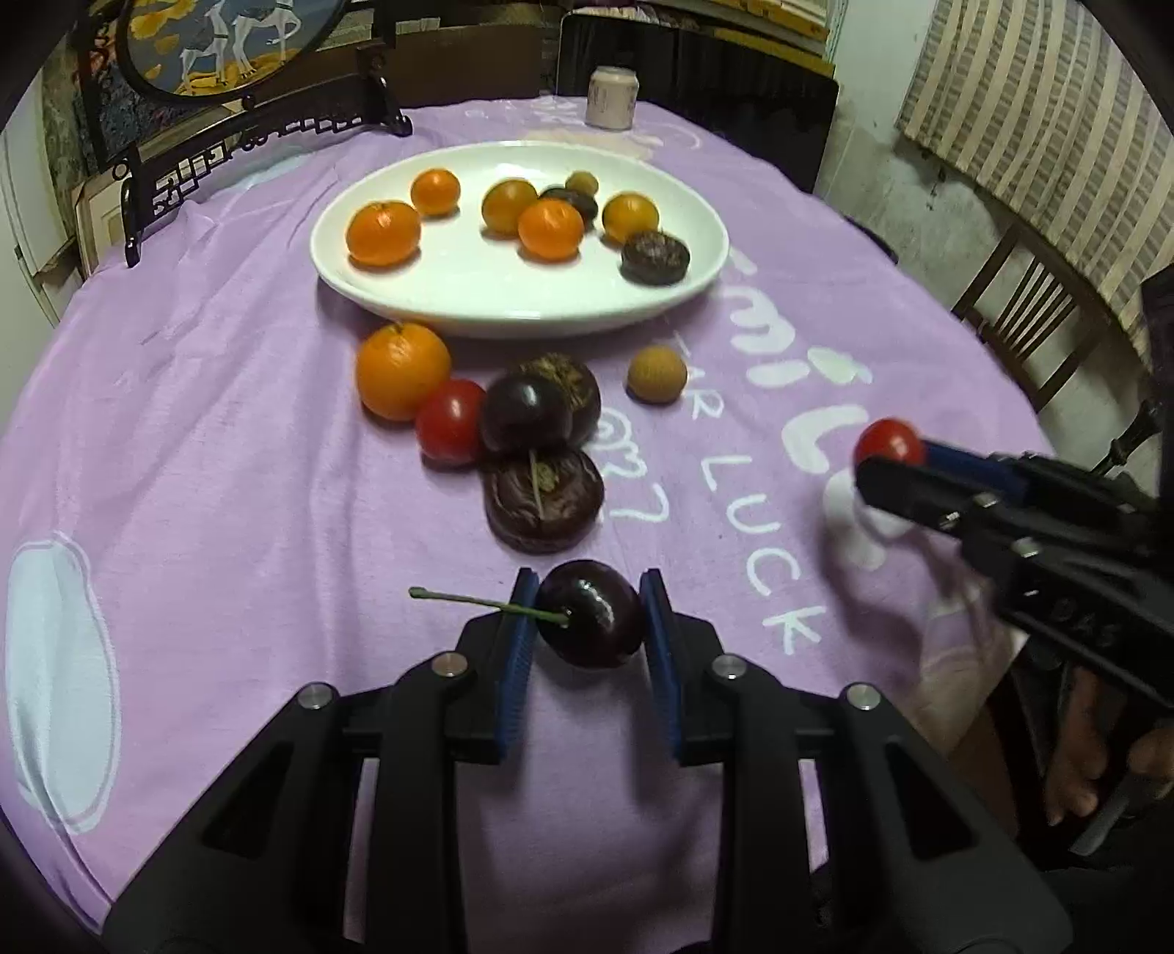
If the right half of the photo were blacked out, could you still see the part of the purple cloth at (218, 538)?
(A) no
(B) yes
B
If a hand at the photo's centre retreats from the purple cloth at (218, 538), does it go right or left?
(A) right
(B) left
A
